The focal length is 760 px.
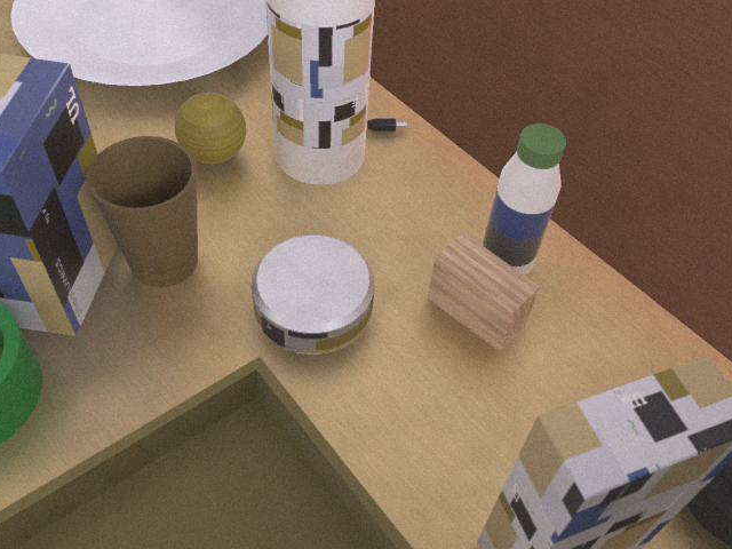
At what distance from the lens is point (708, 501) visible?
1.471 feet

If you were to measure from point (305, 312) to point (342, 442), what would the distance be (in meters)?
0.088

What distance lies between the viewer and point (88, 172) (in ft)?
1.636

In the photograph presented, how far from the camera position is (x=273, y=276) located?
1.728 ft

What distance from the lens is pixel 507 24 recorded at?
1.030 metres

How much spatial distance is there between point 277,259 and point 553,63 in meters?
0.619

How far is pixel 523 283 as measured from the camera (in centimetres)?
51.6

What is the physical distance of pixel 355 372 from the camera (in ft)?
1.717

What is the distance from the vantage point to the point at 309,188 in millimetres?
628

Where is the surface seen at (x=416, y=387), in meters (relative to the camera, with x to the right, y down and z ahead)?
(0.035, 0.077, 0.518)

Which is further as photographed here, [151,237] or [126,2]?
[126,2]

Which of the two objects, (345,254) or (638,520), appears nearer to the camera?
(638,520)

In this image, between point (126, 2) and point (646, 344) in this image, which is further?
point (126, 2)

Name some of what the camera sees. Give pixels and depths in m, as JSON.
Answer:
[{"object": "box", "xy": [620, 462], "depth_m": 0.315}, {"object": "cup", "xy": [146, 183], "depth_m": 0.546}, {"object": "plug", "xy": [386, 125], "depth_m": 0.666}, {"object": "bottle", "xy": [525, 197], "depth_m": 0.512}]

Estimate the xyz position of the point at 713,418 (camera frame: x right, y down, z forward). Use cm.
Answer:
(15.2, 6.3, 33.0)

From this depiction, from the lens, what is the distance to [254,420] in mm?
495

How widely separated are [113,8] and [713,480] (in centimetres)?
67.0

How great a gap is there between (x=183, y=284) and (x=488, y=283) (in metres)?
0.221
